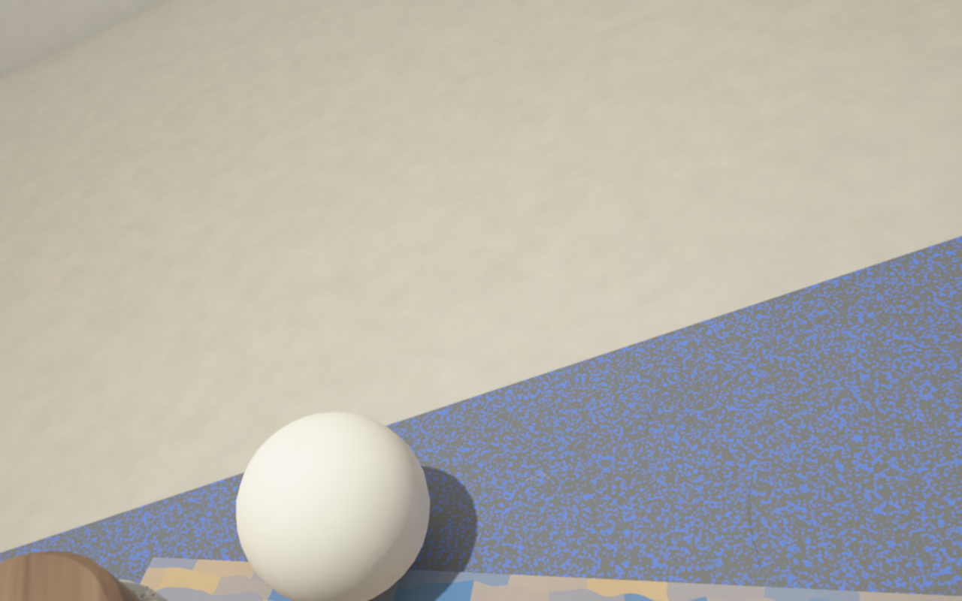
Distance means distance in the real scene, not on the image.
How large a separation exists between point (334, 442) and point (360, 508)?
0.077ft

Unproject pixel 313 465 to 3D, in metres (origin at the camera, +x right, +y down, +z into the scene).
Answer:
(-0.054, 0.053, 0.294)

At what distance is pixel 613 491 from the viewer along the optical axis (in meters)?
0.329

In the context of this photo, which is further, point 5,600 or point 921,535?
point 921,535

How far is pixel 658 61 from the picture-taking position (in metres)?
1.817

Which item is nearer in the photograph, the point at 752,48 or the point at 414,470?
the point at 414,470

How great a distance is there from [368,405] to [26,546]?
1.005 meters

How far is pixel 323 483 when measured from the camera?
0.291 metres

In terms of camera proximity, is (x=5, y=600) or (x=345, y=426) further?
(x=345, y=426)

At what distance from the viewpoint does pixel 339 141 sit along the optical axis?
2.033 m

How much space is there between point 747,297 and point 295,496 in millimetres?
1110

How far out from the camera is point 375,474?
29.8 cm

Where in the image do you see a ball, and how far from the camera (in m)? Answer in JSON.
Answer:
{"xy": [332, 508], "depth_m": 0.289}

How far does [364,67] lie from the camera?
88.66 inches

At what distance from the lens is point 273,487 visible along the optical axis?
0.966 ft

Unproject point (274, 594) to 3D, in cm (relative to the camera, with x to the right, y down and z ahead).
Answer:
(-7.8, 11.1, 34.6)

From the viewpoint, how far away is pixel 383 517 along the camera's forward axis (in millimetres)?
295

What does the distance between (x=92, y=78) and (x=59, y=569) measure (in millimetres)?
2990
